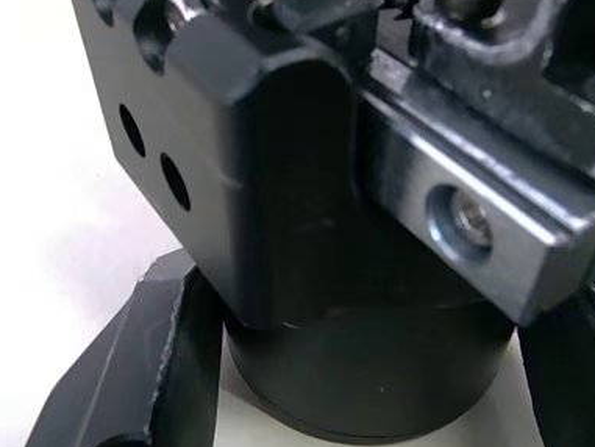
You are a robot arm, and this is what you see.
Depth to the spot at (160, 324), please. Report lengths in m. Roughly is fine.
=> 0.07 meters, roughly.
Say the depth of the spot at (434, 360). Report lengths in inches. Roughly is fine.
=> That's 3 inches.
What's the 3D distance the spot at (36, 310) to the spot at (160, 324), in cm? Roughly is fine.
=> ~5 centimeters
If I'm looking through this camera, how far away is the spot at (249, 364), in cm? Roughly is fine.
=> Close to 9 centimeters.
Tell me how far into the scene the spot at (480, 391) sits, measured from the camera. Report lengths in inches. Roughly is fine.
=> Looks like 4 inches.
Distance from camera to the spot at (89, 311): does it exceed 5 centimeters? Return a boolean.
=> true
